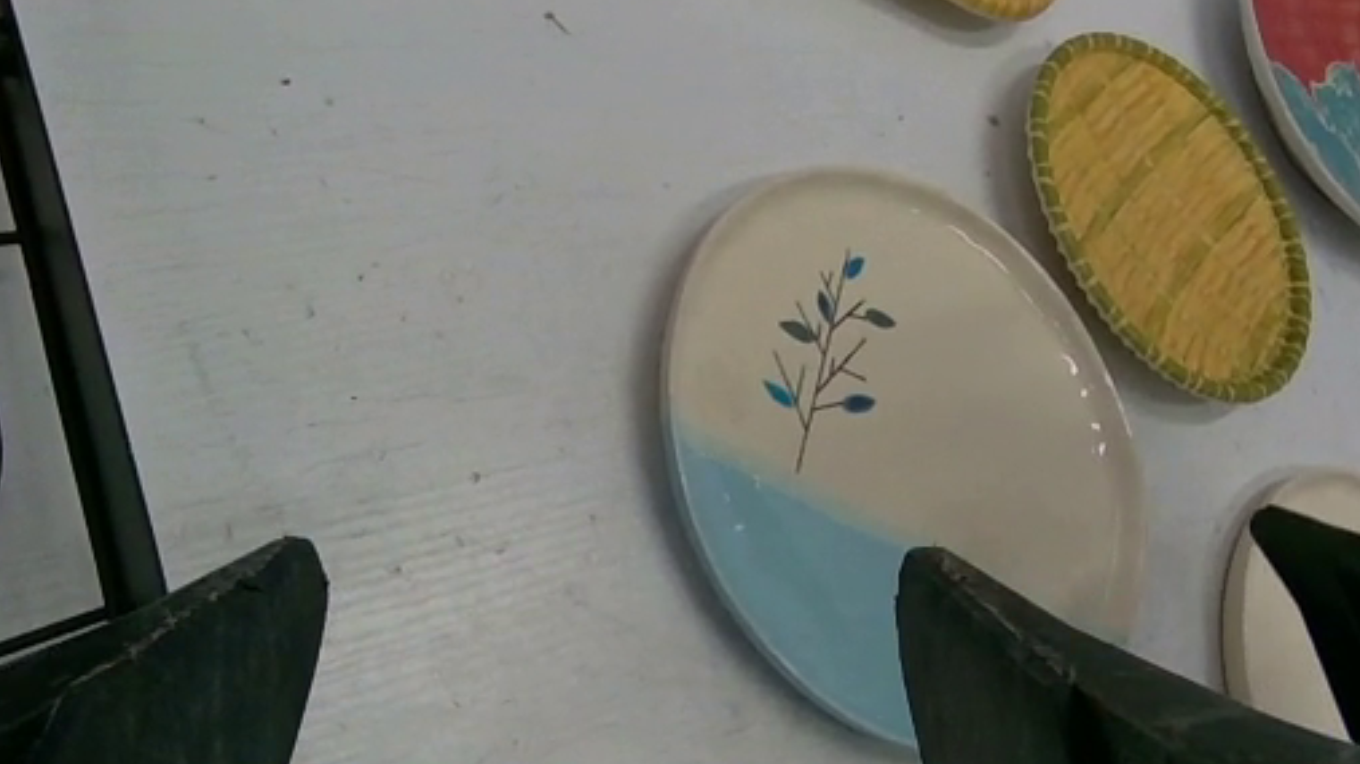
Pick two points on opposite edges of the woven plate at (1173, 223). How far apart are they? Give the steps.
Physical span ≈ 17.5 cm
Edge pixels: (1070, 43), (1270, 392)
Apparent span = √((1270 - 1070)² + (392 - 43)²) = 402 px
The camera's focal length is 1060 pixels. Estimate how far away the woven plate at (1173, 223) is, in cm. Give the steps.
Distance from the camera = focal length × physical span / apparent span = 1060 × 17.5 / 402 = 46.1 cm
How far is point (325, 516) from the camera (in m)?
0.269
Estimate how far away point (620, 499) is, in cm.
31.0
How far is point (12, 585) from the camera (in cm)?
23.0
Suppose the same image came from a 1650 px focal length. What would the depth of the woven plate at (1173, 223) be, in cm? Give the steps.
Distance from the camera = focal length × physical span / apparent span = 1650 × 17.5 / 402 = 71.8 cm
